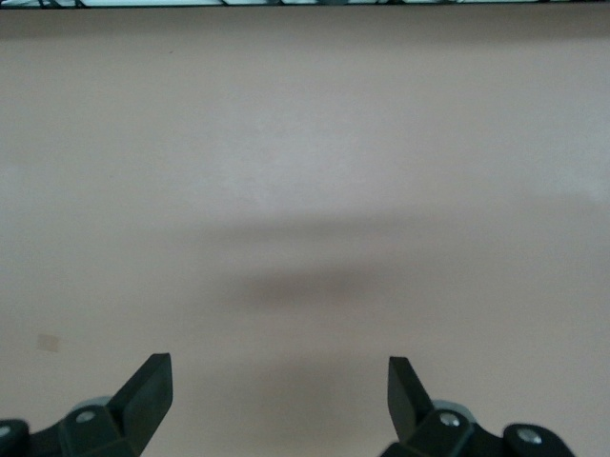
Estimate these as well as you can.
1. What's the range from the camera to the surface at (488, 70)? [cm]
Roughly 52.4cm
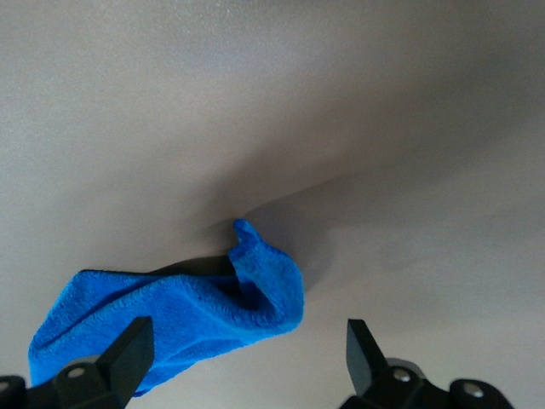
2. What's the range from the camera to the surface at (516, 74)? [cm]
Roughly 11.9cm
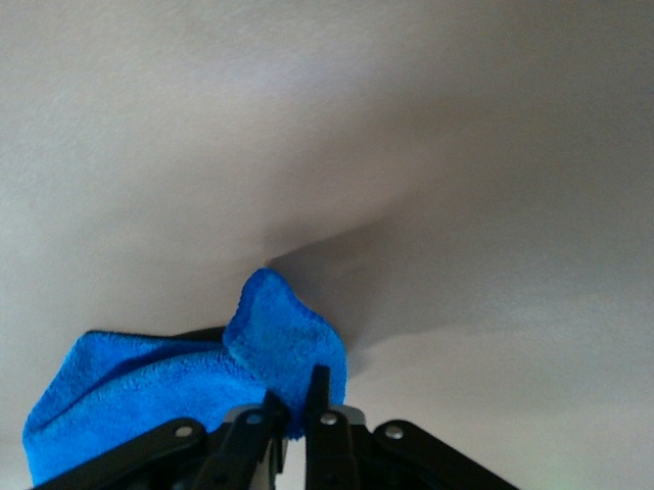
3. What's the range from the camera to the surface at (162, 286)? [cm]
Roughly 18.0cm
